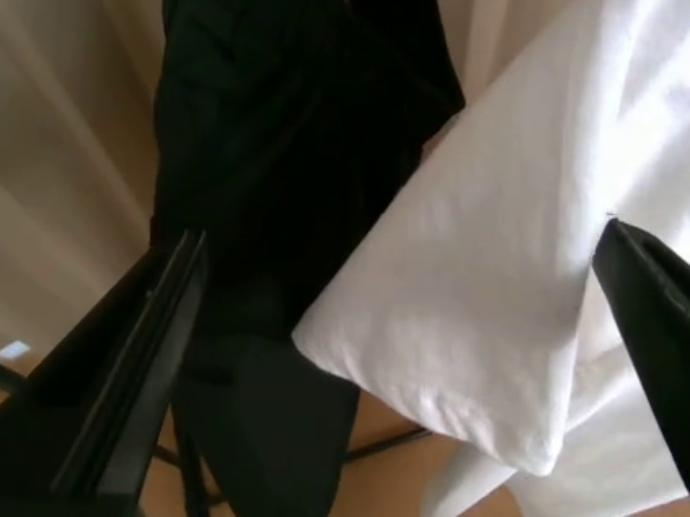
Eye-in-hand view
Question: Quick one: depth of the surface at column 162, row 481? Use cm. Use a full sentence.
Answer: The distance from the camera to the surface at column 162, row 481 is 107.5 centimetres.

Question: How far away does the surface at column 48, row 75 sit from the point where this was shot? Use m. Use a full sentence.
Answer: The surface at column 48, row 75 has a depth from the camera of 0.659 metres.

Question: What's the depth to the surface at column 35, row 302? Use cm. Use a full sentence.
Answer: Measured from the camera, the surface at column 35, row 302 is 104.3 centimetres away.

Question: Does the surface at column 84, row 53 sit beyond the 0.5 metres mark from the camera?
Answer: Yes

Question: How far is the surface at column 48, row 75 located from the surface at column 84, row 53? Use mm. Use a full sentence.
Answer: The segment joining the surface at column 48, row 75 and the surface at column 84, row 53 has a length of 52 millimetres.

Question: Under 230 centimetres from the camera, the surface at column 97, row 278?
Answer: Yes

